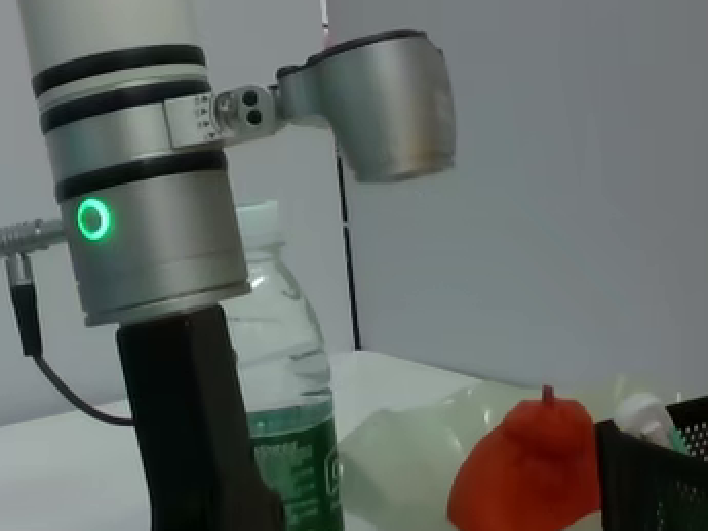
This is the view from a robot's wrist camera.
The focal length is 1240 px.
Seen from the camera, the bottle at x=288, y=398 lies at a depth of 52.5 cm.
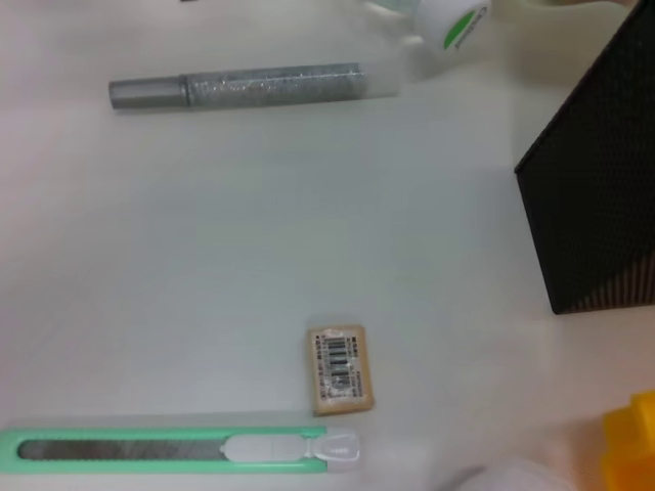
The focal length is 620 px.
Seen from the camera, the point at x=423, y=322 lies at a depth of 25.7 cm.
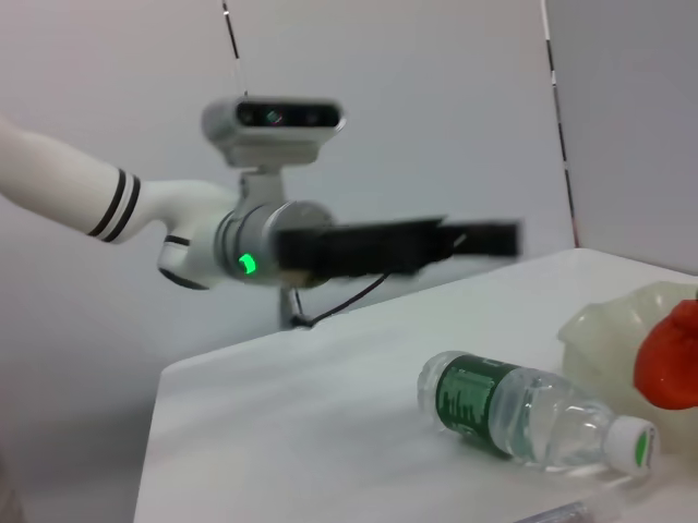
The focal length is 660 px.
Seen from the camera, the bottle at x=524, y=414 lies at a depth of 42.8 cm.
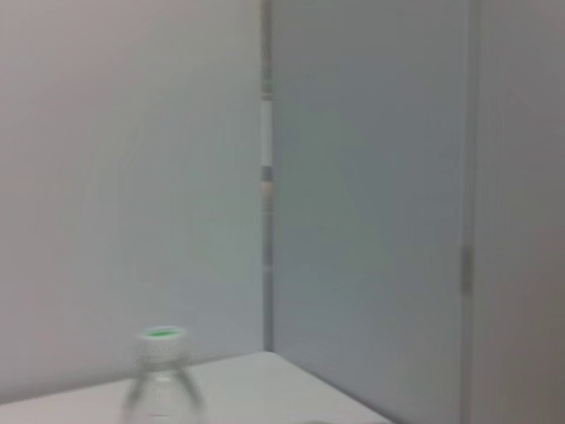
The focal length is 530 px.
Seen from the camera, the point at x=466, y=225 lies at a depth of 50.7 cm.
